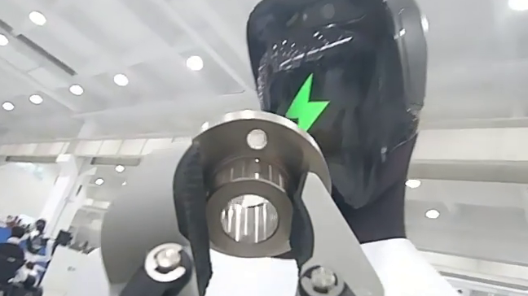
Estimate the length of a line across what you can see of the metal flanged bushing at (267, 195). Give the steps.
Real span ≈ 5.3 cm
Edge pixels: (256, 112), (276, 256)
Apparent span = √((276 - 256)² + (256 - 112)²) = 145 px
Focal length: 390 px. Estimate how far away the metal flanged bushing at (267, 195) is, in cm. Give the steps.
Depth = focal length × real span / apparent span = 390 × 5.3 / 145 = 14.3 cm
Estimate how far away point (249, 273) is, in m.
0.29
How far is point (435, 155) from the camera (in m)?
6.14
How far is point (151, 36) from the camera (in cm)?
589.1
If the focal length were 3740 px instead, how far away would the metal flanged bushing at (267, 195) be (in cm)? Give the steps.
Depth = focal length × real span / apparent span = 3740 × 5.3 / 145 = 136.7 cm
